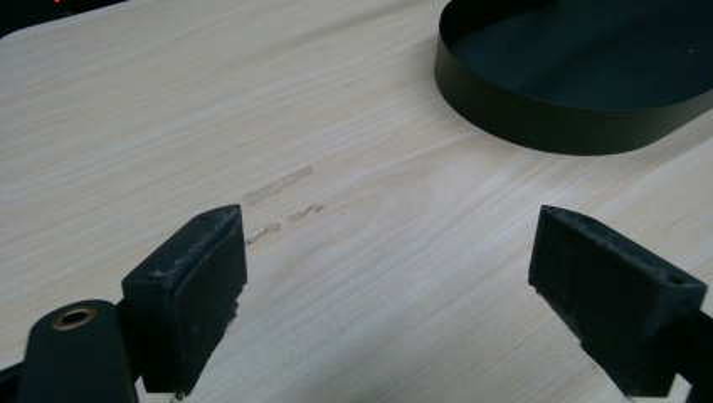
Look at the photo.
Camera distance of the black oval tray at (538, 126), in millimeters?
190 millimetres.
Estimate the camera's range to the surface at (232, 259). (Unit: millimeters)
86 millimetres.
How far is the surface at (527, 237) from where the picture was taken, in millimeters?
169 millimetres.
